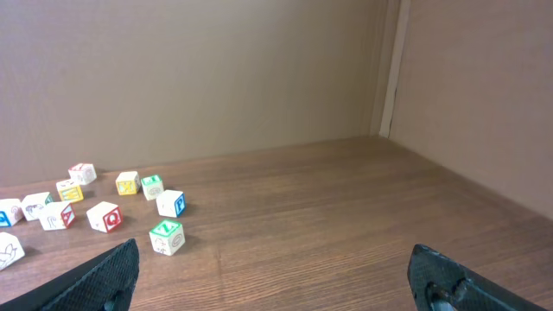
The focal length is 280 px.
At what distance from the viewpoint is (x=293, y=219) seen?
0.417m

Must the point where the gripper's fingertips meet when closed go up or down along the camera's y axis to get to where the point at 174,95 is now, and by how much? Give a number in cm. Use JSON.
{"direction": "up", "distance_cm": 15.3}

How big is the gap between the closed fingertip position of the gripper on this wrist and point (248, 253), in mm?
277

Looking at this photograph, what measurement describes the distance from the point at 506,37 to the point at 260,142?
0.487m

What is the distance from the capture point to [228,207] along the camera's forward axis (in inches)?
17.62

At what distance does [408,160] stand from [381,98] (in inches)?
7.81

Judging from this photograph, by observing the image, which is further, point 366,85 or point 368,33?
point 366,85

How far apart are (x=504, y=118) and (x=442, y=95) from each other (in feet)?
0.423

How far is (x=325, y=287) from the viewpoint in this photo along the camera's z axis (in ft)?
1.005

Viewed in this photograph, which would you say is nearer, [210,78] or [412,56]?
[210,78]

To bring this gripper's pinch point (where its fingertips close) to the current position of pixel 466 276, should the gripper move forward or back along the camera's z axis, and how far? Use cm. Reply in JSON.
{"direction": "back", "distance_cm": 2.5}

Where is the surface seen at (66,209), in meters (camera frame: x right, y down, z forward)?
(-0.302, 0.080, 0.404)

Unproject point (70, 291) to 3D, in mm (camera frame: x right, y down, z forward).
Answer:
(-47, 32, 64)

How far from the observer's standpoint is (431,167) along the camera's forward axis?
571mm

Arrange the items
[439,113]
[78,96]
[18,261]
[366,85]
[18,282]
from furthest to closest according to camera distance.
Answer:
[366,85] → [439,113] → [78,96] → [18,261] → [18,282]

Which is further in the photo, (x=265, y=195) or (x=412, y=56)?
(x=412, y=56)

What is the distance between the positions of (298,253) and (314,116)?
39.6 cm

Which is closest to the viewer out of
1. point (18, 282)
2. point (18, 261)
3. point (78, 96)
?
point (18, 282)

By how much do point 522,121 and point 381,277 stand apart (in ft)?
1.173

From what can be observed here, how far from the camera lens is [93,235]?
0.389 m

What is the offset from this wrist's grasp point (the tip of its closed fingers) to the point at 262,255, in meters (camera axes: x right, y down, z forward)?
(-0.014, 0.091, 0.256)

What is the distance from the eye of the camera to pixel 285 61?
1.988ft

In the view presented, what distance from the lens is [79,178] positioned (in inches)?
20.22

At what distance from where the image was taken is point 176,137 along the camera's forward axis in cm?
59.3

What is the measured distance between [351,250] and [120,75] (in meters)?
0.495

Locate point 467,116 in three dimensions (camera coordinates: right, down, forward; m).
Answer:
(0.367, -0.073, 0.525)

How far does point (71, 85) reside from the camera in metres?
0.498
